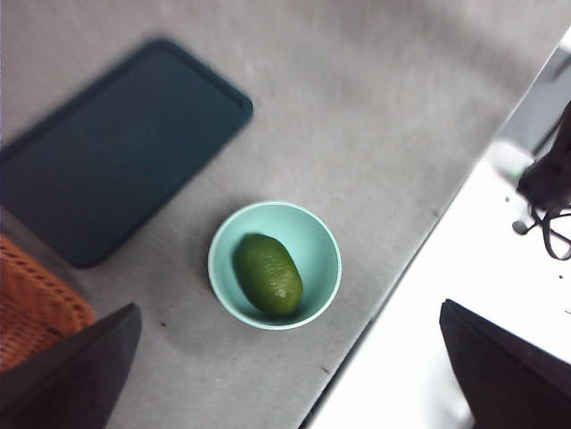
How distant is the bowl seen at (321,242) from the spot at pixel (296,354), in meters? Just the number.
0.110
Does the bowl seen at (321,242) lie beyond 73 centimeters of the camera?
no
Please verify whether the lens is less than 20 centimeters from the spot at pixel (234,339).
no
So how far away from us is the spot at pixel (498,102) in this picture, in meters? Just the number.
0.556
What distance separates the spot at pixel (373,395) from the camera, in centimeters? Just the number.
38.5
